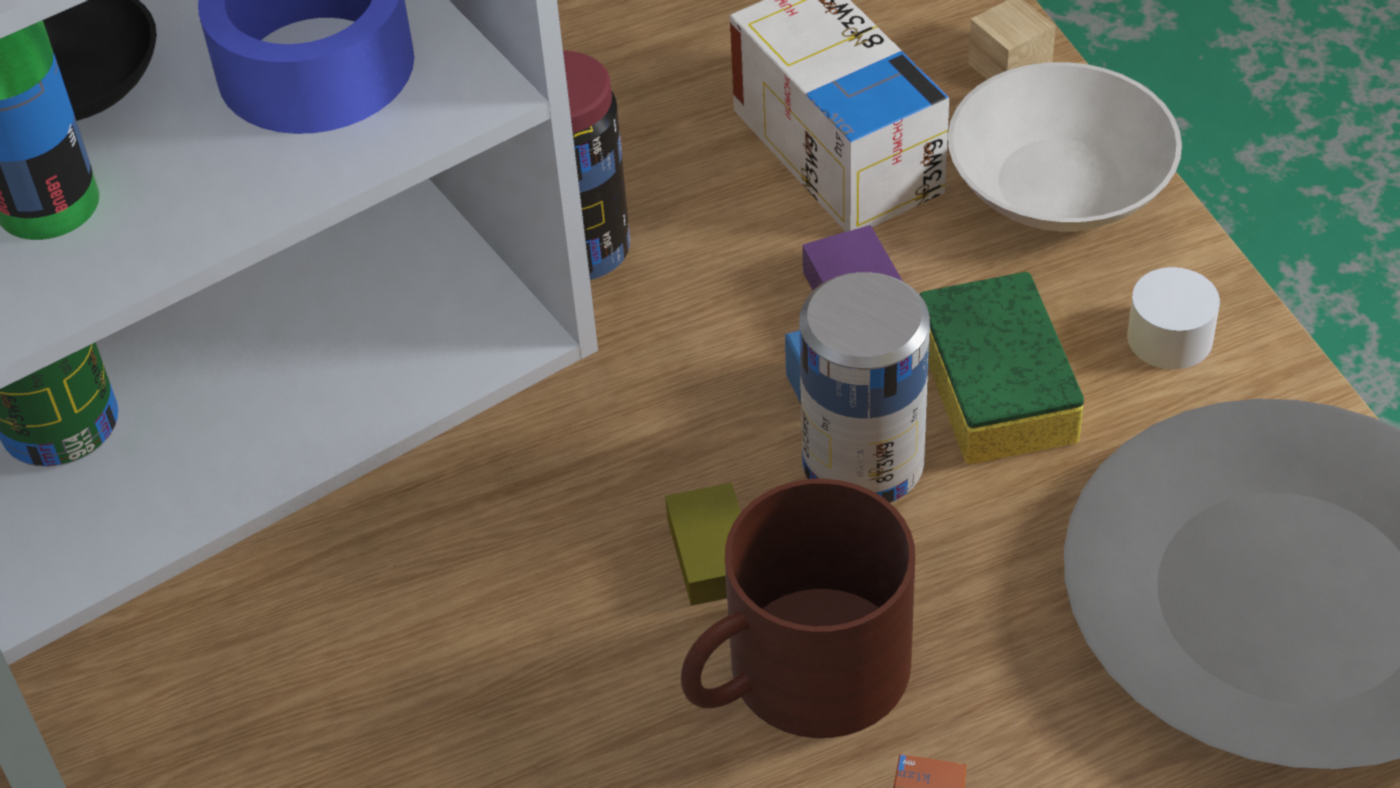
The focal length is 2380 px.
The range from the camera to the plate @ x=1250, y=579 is 4.0 feet.
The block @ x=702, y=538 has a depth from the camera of 4.1 feet.
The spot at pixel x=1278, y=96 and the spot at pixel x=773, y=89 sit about 5.0 feet from each other.
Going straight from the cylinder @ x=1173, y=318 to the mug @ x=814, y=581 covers 0.8 feet.
